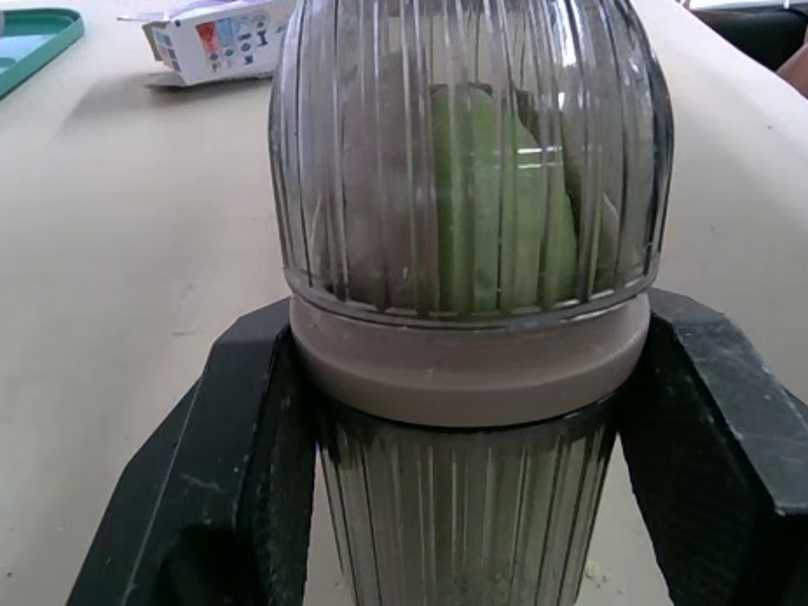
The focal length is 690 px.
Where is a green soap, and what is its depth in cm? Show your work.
Location: (505, 213)
Edges: (501, 111), (510, 310)
Apparent size = √((510 − 501)² + (310 − 111)²) = 199 px
True size ≈ 1.9 cm
Depth = focal length × true size ÷ apparent size = 690 × 1.9 ÷ 199 = 6.6 cm
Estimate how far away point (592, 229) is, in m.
0.066
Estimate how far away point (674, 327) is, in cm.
7.4
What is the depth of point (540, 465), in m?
0.073
